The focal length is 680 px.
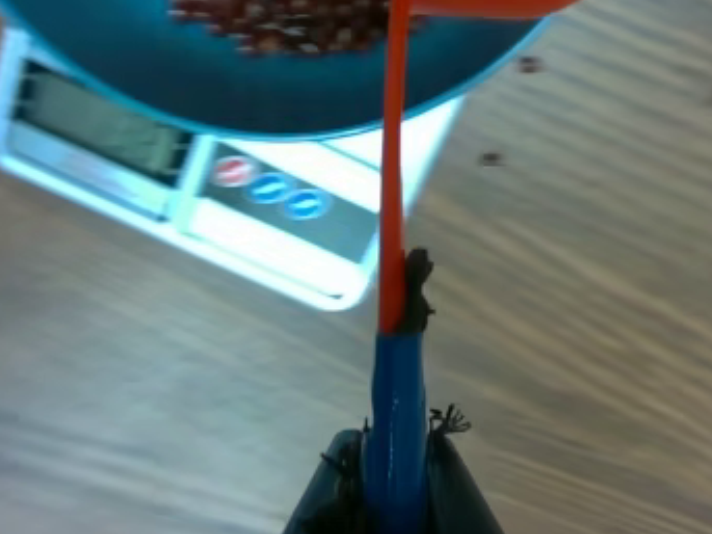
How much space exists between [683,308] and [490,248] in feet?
0.28

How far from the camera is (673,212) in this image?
0.856ft

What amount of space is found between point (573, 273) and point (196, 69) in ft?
0.55

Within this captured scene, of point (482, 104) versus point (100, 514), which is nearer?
point (482, 104)

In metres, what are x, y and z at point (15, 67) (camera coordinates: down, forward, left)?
(-0.071, 0.245, 0.121)

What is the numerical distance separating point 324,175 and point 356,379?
0.306 ft

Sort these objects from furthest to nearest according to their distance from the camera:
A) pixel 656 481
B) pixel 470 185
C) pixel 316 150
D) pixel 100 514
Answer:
pixel 100 514 > pixel 656 481 > pixel 470 185 > pixel 316 150

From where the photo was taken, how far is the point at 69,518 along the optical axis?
0.32 metres

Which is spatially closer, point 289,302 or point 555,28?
point 555,28

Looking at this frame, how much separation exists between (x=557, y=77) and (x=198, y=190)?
14.3 cm

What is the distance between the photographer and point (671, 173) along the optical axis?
25.7cm

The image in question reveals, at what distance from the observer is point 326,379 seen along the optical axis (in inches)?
11.53

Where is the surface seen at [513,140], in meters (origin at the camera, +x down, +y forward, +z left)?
(-0.050, 0.258, -0.062)

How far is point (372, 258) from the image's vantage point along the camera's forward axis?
25.8 cm

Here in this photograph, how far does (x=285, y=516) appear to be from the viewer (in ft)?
1.03

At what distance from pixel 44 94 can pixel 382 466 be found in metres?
0.22

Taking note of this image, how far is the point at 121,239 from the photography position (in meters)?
0.28

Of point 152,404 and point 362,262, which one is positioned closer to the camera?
point 362,262

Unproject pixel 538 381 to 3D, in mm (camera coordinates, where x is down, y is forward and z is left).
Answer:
(49, 286, -79)

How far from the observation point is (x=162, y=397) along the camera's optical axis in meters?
0.30

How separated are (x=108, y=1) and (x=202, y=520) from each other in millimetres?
229

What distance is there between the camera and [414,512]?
72 millimetres

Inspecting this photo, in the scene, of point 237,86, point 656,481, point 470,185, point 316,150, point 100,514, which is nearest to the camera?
point 237,86
